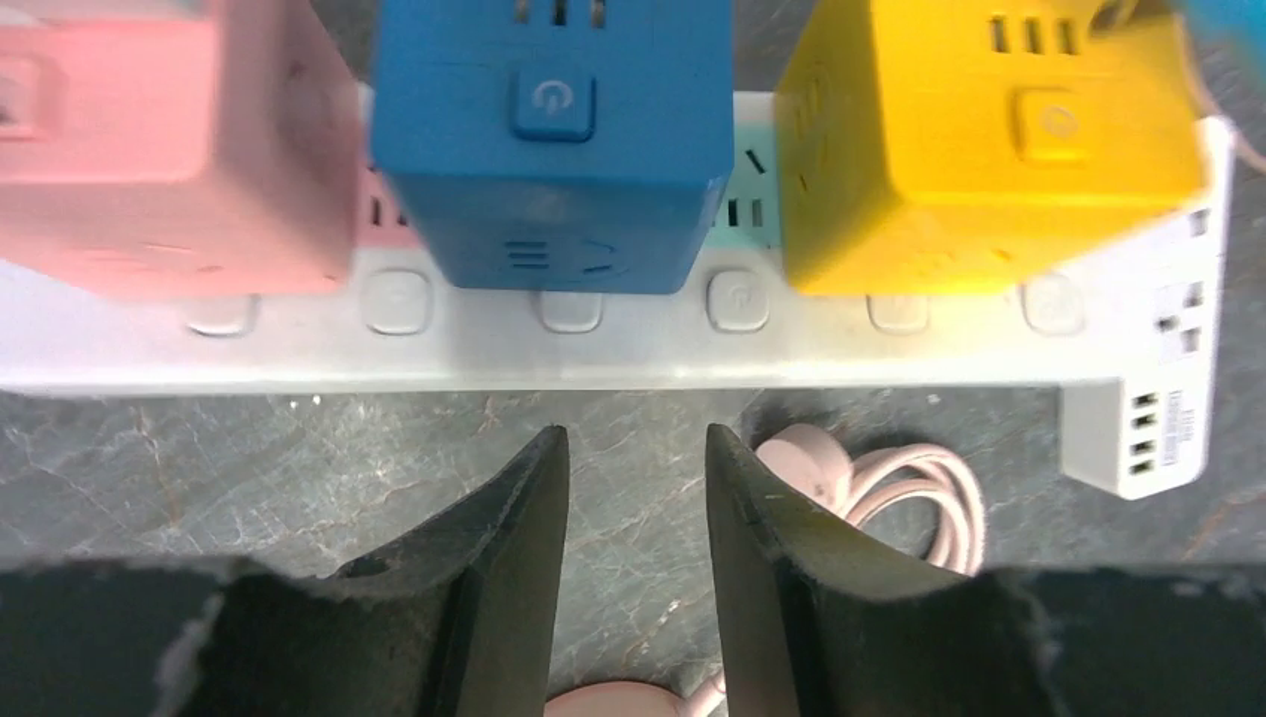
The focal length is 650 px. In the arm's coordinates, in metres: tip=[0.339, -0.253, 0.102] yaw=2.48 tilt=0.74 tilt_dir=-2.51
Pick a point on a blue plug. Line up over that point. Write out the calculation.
Blue plug: pixel (551, 135)
Spot straight below the gripper: (576, 368)
Error right in the picture ≈ -0.020 m
Error up in the picture ≈ 0.062 m
Picture right, in the arm's axes = (cos(yaw), sin(yaw)) = (cos(2.48), sin(2.48)) = (-0.789, 0.614)
Picture up, in the arm's axes = (-sin(yaw), cos(yaw)) = (-0.614, -0.789)
Move = error right × picture right + error up × picture up = -0.020 × (-0.789, 0.614) + 0.062 × (-0.614, -0.789) = (-0.022, -0.061) m
Goal = tip + move = (0.339, -0.253) + (-0.022, -0.061) = (0.317, -0.314) m
Distance to move = √((-0.022)² + (-0.061)²) = 0.065 m
Lined up to begin with (within 0.02 m)? 0.065 ≥ 0.02, so no
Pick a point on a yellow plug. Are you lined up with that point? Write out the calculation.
Yellow plug: pixel (987, 126)
Spot straight below the gripper: (576, 368)
Error right in the picture ≈ 0.053 m
Error up in the picture ≈ 0.064 m
Picture right, in the arm's axes = (cos(yaw), sin(yaw)) = (cos(2.48), sin(2.48)) = (-0.789, 0.614)
Picture up, in the arm's axes = (-sin(yaw), cos(yaw)) = (-0.614, -0.789)
Move = error right × picture right + error up × picture up = 0.053 × (-0.789, 0.614) + 0.064 × (-0.614, -0.789) = (-0.081, -0.018) m
Goal = tip + move = (0.339, -0.253) + (-0.081, -0.018) = (0.258, -0.271) m
Distance to move = √((-0.081)² + (-0.018)²) = 0.083 m
Lined up (within 0.02 m)? 0.083 ≥ 0.02, so no
